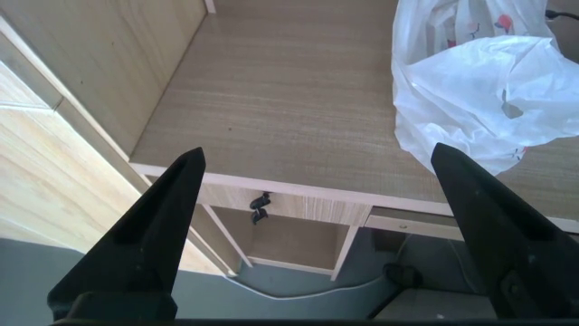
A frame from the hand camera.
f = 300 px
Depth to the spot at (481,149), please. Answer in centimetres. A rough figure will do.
30 cm
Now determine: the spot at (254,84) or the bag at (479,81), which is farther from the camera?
The spot at (254,84)
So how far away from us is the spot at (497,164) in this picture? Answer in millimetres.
315 mm
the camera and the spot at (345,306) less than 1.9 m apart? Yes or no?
Yes
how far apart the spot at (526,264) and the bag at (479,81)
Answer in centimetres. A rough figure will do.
28 cm
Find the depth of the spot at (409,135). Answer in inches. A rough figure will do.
14 in
